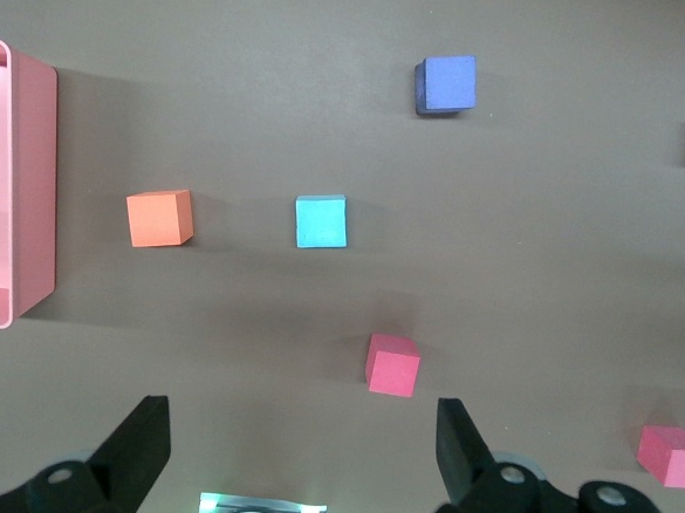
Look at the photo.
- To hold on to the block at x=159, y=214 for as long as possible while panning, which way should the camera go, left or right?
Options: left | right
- left
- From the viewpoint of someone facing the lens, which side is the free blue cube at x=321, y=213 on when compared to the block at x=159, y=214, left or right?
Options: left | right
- left
